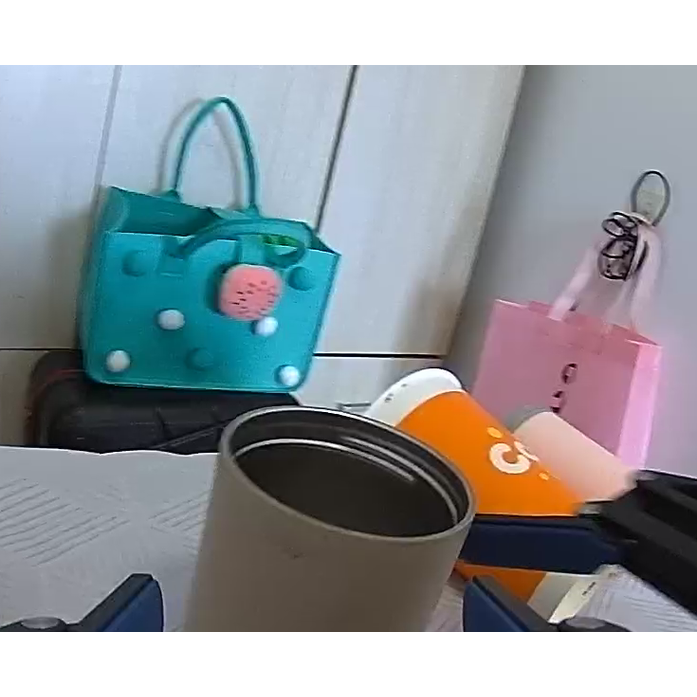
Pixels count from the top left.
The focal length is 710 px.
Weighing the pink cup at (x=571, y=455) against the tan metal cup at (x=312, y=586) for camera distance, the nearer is the tan metal cup.
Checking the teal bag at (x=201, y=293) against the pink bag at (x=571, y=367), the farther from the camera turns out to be the pink bag.
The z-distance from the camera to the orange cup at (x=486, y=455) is 33.4cm.
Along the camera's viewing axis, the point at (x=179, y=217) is 85.4cm out.
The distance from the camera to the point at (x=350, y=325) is 119.0cm.
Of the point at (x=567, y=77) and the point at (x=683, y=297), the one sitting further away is the point at (x=567, y=77).
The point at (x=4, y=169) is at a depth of 79.9cm.
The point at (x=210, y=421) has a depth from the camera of 84.4cm.
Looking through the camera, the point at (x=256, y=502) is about 17.3cm away.
